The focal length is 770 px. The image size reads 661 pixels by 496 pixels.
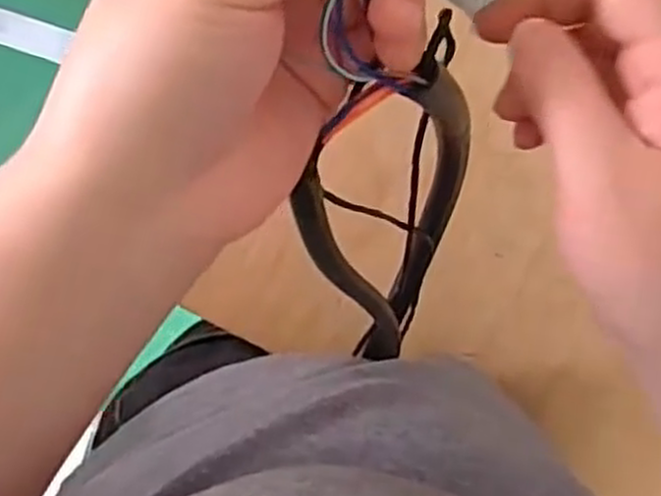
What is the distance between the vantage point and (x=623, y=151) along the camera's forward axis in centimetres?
18.0

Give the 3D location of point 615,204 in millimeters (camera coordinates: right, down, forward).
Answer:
(70, -11, 180)

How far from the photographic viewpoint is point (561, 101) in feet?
0.618

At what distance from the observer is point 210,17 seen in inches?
6.81

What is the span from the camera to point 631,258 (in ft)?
0.586

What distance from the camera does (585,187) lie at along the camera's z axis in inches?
7.22

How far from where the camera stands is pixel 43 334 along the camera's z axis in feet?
0.703

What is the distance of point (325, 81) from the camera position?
0.745 feet

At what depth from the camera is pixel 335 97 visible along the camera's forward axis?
22.9 cm

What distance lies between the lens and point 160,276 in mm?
215
